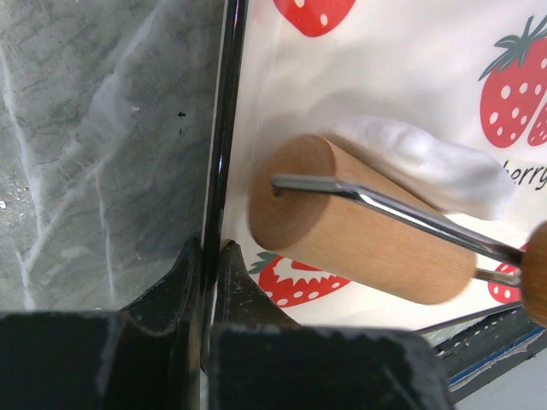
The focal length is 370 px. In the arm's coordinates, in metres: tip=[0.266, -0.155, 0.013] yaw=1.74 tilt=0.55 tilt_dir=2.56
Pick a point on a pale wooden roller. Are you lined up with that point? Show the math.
Pale wooden roller: at (311, 226)
Spot straight below the gripper: (211, 242)
Gap right in the picture ≈ 0.014 m
Gap up in the picture ≈ 0.032 m
Picture right, in the arm's axes = (cos(yaw), sin(yaw)) = (cos(1.74), sin(1.74)) = (-0.168, 0.986)
Picture up, in the arm's axes = (-sin(yaw), cos(yaw)) = (-0.986, -0.168)
Move = gap right · picture right + gap up · picture up = 0.014 · (-0.168, 0.986) + 0.032 · (-0.986, -0.168) = (-0.034, 0.008) m
New position = tip + move = (0.266, -0.155) + (-0.034, 0.008) = (0.232, -0.147) m
Distance to move = √((-0.034)² + 0.008²) = 0.035 m
Lined up (within 0.02 m)? 0.035 ≥ 0.02, so no
